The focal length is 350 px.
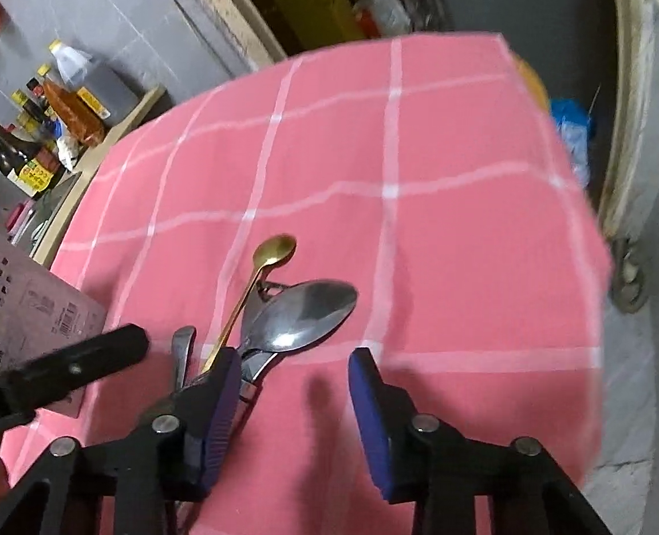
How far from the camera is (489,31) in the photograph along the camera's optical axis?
2.251 ft

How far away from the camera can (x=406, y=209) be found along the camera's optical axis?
18.4 cm

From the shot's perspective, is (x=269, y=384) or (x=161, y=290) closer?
(x=269, y=384)

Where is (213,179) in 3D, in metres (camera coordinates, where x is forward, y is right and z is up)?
(0.268, -0.093, 0.072)

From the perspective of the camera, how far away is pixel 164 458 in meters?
0.065

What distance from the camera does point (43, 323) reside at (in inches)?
7.71

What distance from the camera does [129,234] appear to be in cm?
28.5

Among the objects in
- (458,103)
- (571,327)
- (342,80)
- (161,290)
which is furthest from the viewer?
(342,80)

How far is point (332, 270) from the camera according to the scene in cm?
18.2

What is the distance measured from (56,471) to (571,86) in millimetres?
1180

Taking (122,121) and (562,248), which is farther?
(122,121)

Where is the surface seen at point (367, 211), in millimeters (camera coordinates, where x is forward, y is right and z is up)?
(193, 21, 31)

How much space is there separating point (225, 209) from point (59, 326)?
0.532 feet

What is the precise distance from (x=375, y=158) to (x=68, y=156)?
722 mm

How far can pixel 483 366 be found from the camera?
5.05 inches

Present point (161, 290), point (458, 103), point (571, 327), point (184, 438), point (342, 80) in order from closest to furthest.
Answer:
point (184, 438)
point (571, 327)
point (458, 103)
point (161, 290)
point (342, 80)

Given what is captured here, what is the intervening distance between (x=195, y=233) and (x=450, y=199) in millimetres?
178

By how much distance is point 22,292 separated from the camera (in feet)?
0.595

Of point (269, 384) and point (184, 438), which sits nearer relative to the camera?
point (184, 438)

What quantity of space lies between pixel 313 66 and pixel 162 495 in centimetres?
34.6

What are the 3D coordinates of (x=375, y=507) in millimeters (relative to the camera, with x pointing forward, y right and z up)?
(112, 20, -93)

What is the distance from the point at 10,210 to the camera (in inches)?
26.03

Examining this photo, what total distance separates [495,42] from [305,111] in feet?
0.634
